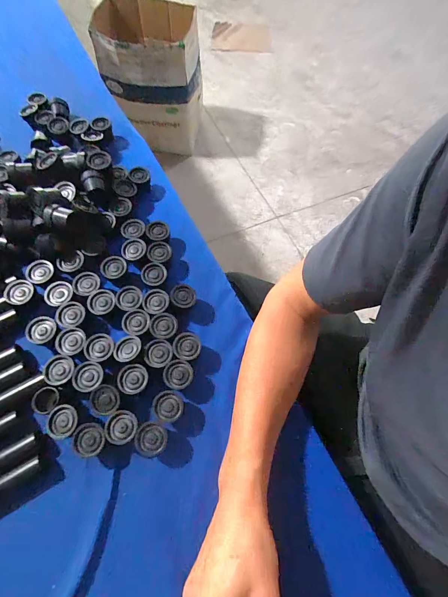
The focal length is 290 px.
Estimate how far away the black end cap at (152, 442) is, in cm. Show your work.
Edge pixels: (150, 421), (150, 458)
True size ~ 4.2 cm
Size in pixels = 458 - 421 = 37 px
Distance = focal length * true size / size in pixels = 290 * 4.2 / 37 = 32.9 cm
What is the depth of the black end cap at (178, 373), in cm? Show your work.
Edge pixels: (162, 374), (193, 374)
True size ~ 3.9 cm
Size in pixels = 193 - 162 = 31 px
Distance = focal length * true size / size in pixels = 290 * 3.9 / 31 = 36.5 cm
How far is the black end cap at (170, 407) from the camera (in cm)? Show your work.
Edge pixels: (168, 390), (168, 423)
True size ~ 4.0 cm
Size in pixels = 423 - 390 = 33 px
Distance = focal length * true size / size in pixels = 290 * 4.0 / 33 = 35.2 cm
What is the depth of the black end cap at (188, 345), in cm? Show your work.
Edge pixels: (187, 332), (187, 361)
True size ~ 3.8 cm
Size in pixels = 361 - 332 = 29 px
Distance = focal length * true size / size in pixels = 290 * 3.8 / 29 = 38.0 cm
